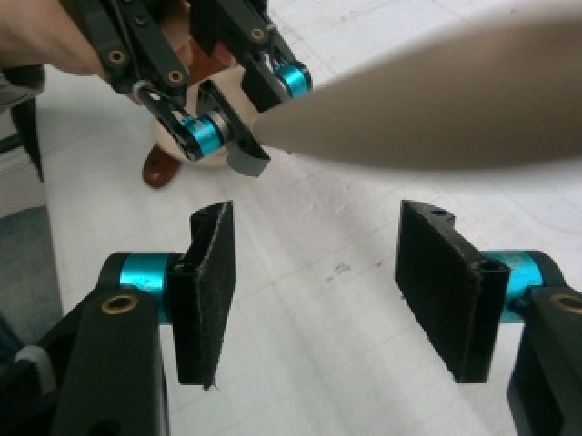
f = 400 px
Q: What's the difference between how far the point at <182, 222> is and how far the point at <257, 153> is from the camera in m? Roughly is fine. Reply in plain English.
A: Looks like 0.11 m.
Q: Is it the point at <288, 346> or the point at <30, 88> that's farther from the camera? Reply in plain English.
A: It's the point at <30, 88>.
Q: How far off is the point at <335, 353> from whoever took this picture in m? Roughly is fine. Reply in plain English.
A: Roughly 0.21 m.
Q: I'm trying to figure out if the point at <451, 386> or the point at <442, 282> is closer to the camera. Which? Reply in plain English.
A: The point at <442, 282>.
